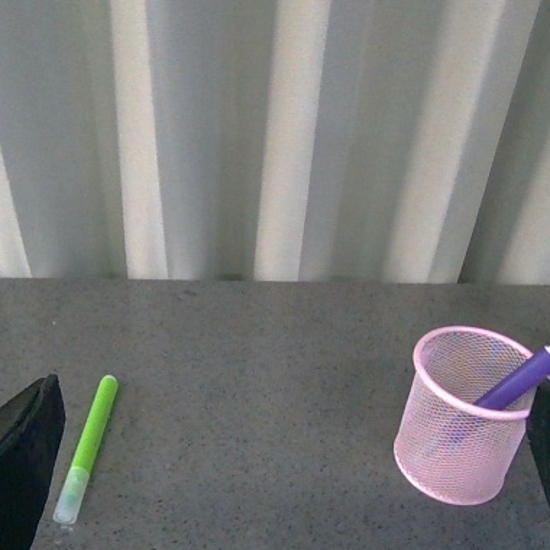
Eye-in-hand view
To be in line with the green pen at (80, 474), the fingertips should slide 12.0 centimetres left.
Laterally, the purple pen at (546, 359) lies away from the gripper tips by 19.1 centimetres right.
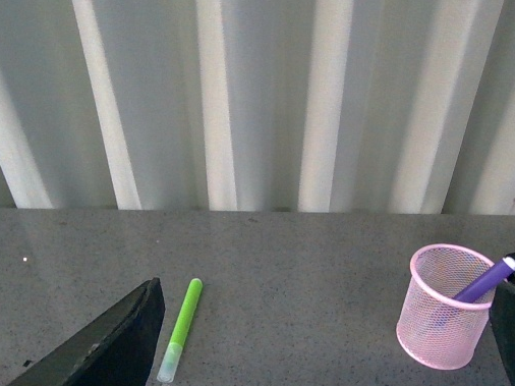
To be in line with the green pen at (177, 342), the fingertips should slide 11.9 centimetres left.
